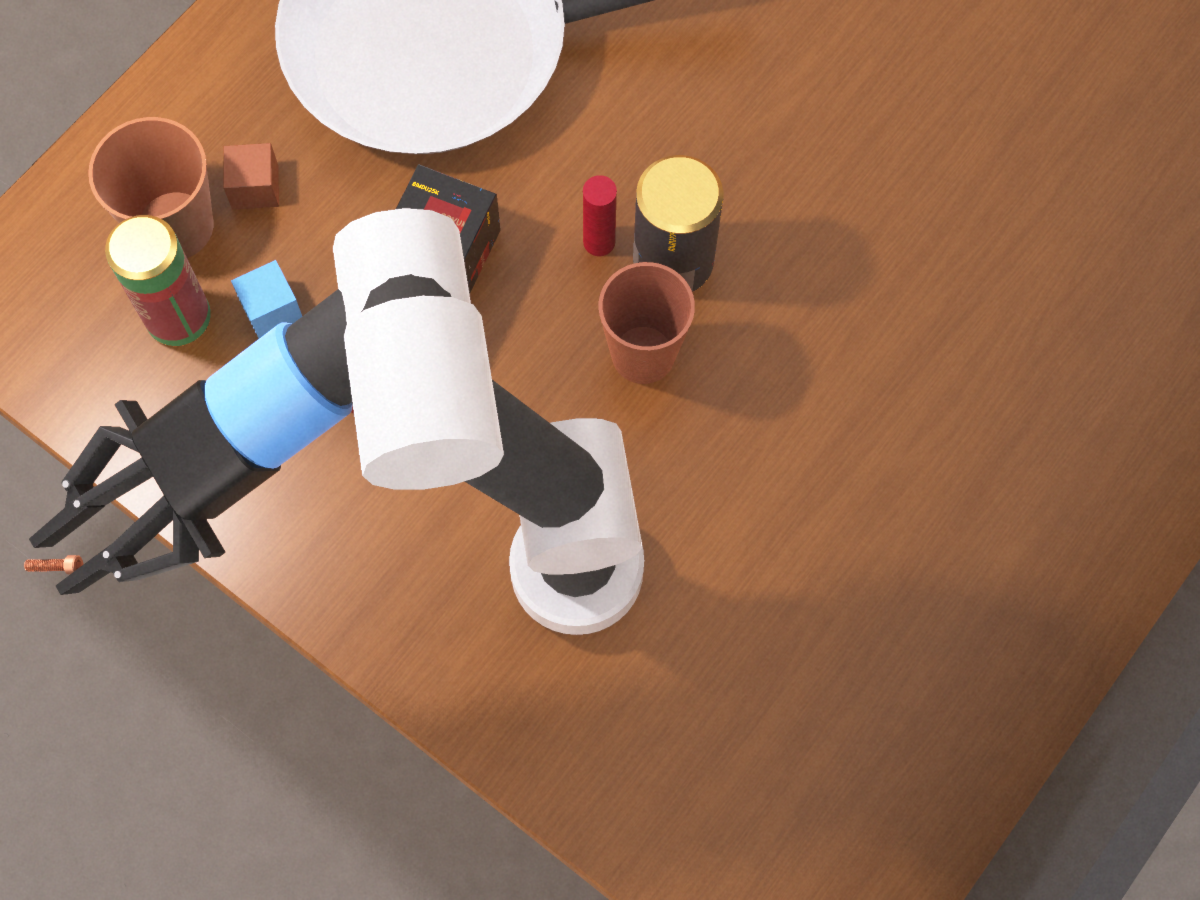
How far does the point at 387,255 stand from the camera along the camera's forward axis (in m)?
1.063

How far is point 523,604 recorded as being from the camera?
53.67 inches

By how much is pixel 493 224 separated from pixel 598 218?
93 mm

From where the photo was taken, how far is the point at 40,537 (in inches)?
45.67

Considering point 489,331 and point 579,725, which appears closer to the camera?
point 579,725

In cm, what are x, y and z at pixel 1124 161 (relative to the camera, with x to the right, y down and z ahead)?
(43.8, -24.1, 151.2)

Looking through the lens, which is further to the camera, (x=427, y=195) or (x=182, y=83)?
(x=182, y=83)

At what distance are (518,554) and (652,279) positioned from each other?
0.235 meters

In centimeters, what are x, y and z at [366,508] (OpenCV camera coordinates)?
(-18.2, 4.6, 140.7)

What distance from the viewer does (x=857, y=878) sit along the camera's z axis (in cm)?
131.4

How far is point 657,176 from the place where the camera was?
1368 millimetres

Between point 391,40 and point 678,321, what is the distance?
370 millimetres

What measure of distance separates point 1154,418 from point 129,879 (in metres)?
1.166

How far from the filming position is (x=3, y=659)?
6.580ft

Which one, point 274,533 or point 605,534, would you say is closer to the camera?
point 605,534

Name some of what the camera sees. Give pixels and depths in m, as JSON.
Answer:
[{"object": "cup", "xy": [645, 319], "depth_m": 1.445}]

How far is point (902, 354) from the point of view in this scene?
1.453m

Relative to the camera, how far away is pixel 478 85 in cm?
152.9
